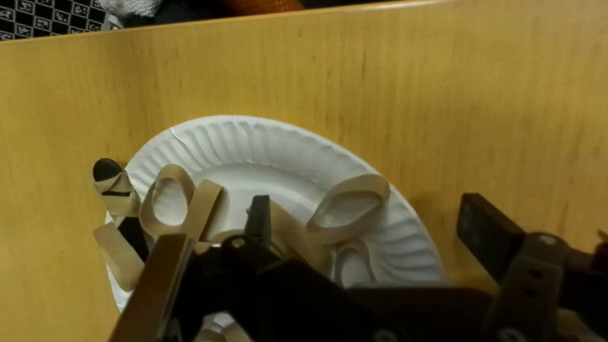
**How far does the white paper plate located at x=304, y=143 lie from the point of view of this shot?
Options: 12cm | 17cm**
17cm

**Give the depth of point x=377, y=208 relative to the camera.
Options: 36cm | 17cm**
17cm

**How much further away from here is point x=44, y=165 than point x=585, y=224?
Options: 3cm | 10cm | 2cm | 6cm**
10cm

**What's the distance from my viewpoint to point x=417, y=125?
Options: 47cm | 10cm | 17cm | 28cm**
17cm

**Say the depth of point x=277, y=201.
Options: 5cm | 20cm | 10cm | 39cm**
20cm

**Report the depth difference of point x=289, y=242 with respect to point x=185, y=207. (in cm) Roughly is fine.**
-4cm.

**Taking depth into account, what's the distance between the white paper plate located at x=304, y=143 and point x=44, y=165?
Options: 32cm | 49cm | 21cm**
21cm

